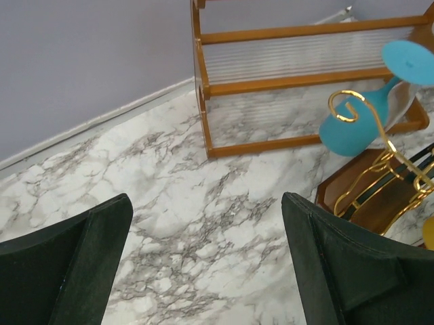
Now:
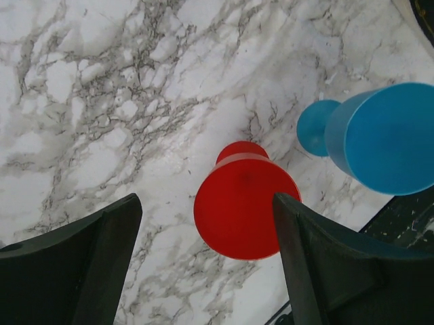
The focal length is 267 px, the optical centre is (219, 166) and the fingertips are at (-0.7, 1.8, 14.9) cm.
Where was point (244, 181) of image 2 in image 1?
out of view
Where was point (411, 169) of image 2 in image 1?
out of view
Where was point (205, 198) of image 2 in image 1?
out of view
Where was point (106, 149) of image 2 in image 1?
[130, 312]
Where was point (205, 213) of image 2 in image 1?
out of view
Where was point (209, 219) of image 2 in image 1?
out of view
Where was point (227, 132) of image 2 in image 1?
out of view
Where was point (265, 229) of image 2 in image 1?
out of view
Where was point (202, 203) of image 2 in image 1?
out of view
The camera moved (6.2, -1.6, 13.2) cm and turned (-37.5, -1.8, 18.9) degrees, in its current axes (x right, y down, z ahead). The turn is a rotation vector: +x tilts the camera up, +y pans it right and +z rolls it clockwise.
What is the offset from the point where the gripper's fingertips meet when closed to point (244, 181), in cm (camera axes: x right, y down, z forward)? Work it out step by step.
Match in image 1: out of view, so can't triangulate
Estimated depth ~ 20.2 cm
Right of the camera = (x - centre x) * depth / focal length = (244 - 219) * 20.2 / 267 = 1.9 cm
Down from the camera = (y - centre y) * depth / focal length = (181 - 166) * 20.2 / 267 = 1.1 cm
Offset = (right, down, depth) - fingertips = (1.9, 1.1, 20.2) - (-0.7, 1.8, 14.9) = (2.6, -0.7, 5.3) cm
Between the fingers? no
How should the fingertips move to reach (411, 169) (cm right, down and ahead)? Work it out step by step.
Match in image 1: out of view, so can't triangulate
Estimated depth ~ 20.5 cm
Right of the camera ~ 15.0 cm
Down from the camera ~ 0.3 cm
Offset = (right, down, depth) - fingertips = (15.0, 0.3, 20.5) - (-0.7, 1.8, 14.9) = (15.7, -1.5, 5.6) cm
Between the fingers? no
